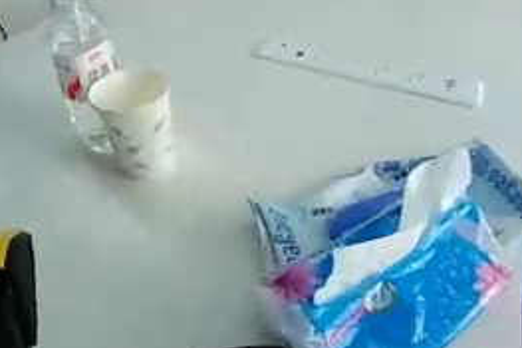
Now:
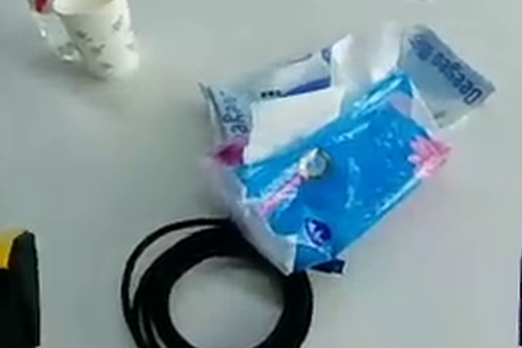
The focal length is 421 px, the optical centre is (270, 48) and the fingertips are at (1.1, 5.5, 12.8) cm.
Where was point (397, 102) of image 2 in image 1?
[463, 229]
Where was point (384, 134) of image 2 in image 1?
[448, 261]
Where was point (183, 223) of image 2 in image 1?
out of view
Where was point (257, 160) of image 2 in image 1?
[328, 299]
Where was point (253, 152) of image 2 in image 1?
[325, 292]
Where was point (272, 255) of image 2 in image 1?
out of view
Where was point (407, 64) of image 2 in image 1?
[474, 189]
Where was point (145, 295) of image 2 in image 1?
out of view
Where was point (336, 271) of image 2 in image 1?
out of view
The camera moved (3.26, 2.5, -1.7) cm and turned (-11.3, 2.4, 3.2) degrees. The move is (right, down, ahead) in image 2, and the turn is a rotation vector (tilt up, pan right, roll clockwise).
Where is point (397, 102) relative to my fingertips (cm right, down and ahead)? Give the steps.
In image 1: (463, 229)
Lens distortion: too large to triangulate
Depth by eye ≈ 26.1 cm
Right of the camera ≈ 8.2 cm
Down from the camera ≈ 3.4 cm
Offset = (right, down, depth) − fingertips = (8.2, 3.4, 26.1) − (1.1, 5.5, 12.8) = (7.1, -2.1, 13.3) cm
Between the fingers? no
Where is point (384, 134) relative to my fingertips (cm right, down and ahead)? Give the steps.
In image 1: (448, 261)
Lens distortion: too large to triangulate
Depth by eye ≈ 25.0 cm
Right of the camera ≈ 7.0 cm
Down from the camera ≈ 5.3 cm
Offset = (right, down, depth) − fingertips = (7.0, 5.3, 25.0) − (1.1, 5.5, 12.8) = (5.9, -0.2, 12.2) cm
Between the fingers? no
